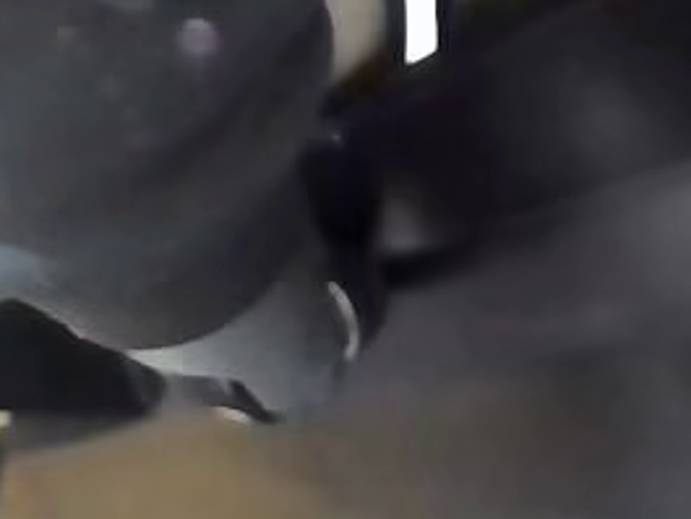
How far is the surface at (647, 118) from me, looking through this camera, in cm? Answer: That's 10.1 centimetres.
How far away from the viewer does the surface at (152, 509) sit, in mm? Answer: I'd estimate 143 millimetres.
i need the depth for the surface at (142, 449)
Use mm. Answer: The depth is 139 millimetres.
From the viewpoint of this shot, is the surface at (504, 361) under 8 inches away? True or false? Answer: True.
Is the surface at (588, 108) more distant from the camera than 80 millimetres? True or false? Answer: True.
